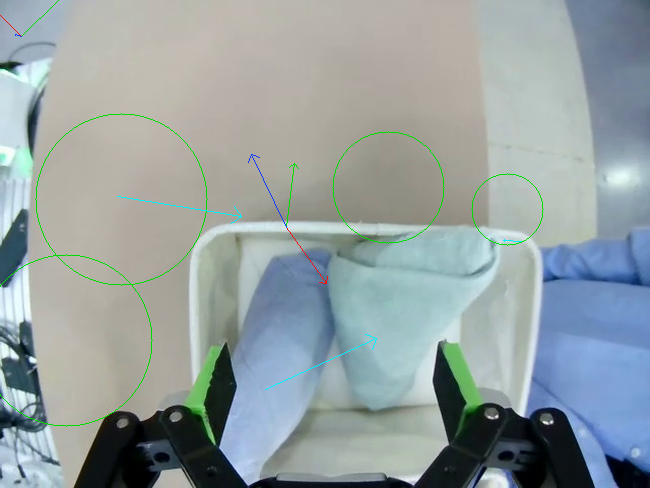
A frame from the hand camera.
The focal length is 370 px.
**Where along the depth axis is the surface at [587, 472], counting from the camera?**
~6.3 cm.

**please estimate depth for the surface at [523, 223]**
~135.0 cm.

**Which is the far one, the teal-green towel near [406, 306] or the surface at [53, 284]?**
The surface at [53, 284].

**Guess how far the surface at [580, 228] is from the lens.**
~138.1 cm.

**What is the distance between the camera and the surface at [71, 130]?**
~38.0 cm.

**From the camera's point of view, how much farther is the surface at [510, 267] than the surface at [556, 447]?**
~24.3 cm.

